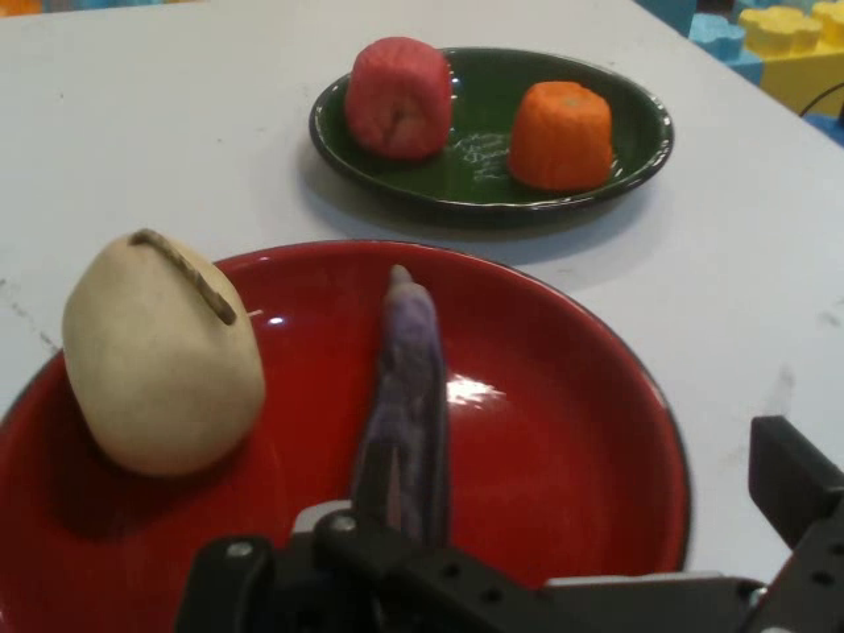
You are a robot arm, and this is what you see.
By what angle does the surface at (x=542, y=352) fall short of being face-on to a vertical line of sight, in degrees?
49
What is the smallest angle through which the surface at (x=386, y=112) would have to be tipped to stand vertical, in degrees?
0
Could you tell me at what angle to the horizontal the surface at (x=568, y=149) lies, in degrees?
81
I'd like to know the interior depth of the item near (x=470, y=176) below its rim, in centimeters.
3
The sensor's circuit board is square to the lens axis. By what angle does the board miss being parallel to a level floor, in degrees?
51
